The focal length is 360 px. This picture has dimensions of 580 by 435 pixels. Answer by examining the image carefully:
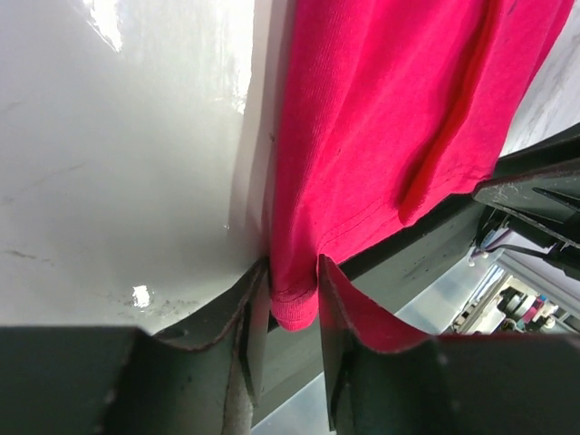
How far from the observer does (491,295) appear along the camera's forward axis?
42.92 inches

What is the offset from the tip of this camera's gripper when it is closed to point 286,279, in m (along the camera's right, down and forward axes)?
(-0.002, 0.006, -0.007)

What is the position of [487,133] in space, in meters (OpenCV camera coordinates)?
(0.119, -0.053, 0.219)

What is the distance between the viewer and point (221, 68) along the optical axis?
0.282 feet

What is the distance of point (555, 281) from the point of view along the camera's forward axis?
692mm

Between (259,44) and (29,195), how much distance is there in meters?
0.063

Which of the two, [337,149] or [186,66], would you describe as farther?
[337,149]

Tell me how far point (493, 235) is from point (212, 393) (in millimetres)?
446

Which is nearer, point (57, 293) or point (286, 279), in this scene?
point (57, 293)

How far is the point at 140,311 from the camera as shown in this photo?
0.117 meters

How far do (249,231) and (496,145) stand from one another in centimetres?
19.1

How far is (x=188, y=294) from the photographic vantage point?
128mm

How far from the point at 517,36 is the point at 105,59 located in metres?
0.199

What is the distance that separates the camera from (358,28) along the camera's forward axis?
0.097 m

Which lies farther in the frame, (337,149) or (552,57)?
(552,57)

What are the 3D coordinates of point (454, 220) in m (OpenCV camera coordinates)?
(0.146, 0.002, 0.325)

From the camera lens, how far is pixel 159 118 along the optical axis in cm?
8.3

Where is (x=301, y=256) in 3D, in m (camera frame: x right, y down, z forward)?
(0.002, 0.015, 0.141)

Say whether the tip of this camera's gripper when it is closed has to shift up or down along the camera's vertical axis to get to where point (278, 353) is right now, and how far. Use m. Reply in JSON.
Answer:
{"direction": "down", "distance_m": 0.064}

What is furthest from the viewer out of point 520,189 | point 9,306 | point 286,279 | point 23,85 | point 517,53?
point 520,189

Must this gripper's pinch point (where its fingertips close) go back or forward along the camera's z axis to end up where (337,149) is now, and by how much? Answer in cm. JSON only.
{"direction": "back", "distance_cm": 2.4}

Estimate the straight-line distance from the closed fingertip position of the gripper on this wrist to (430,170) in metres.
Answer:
0.093

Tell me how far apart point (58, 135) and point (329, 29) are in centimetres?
6.9

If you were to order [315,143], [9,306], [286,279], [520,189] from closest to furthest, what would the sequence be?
1. [9,306]
2. [315,143]
3. [286,279]
4. [520,189]

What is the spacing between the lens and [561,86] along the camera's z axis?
32.3 centimetres

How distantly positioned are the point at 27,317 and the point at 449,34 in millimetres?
170

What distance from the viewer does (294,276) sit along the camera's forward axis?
14.5 cm
